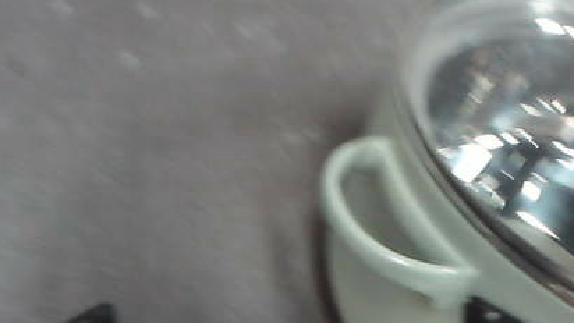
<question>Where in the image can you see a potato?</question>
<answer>There isn't a potato in this view.</answer>
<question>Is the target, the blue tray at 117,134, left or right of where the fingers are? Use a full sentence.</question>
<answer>I don't see any blue tray in this image.</answer>
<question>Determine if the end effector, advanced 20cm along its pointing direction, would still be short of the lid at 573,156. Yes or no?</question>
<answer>Yes</answer>
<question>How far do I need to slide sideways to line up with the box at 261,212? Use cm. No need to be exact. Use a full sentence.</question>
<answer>I can't find the box in this picture.</answer>
